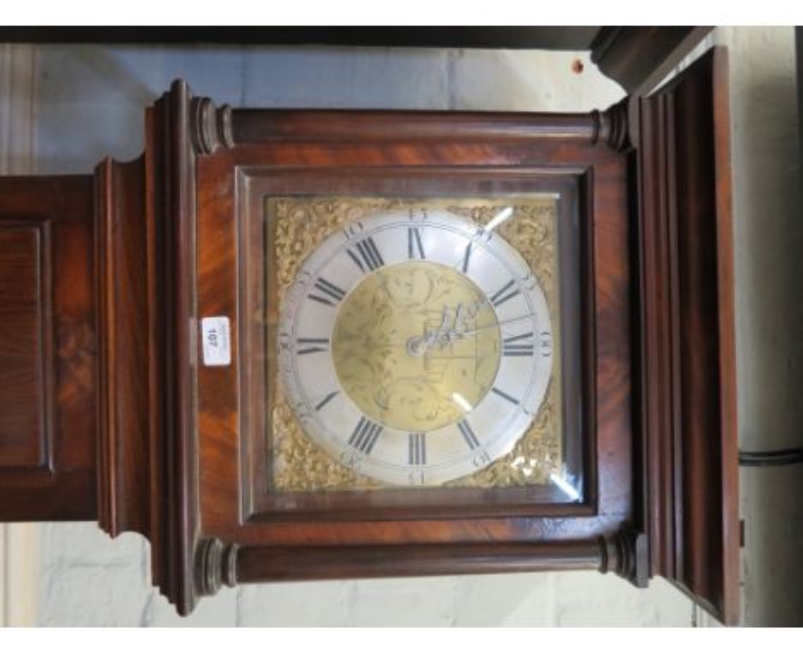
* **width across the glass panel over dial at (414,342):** 32cm
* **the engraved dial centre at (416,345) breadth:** 17cm
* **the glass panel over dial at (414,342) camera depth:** 110cm
